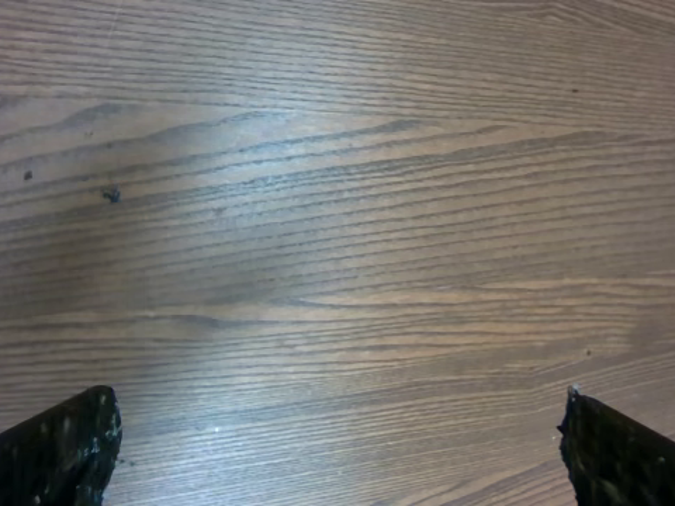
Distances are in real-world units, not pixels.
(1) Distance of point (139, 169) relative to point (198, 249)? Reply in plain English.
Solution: Close to 0.057 m.
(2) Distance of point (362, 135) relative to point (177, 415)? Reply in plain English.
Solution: Close to 0.218 m.
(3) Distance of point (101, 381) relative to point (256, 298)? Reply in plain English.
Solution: Close to 0.104 m.
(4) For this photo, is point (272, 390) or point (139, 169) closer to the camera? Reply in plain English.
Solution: Point (139, 169) sits closer.
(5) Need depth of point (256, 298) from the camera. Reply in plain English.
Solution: Roughly 0.299 m from the viewpoint.
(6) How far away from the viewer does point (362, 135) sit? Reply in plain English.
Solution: It's roughly 0.305 m from the lens.
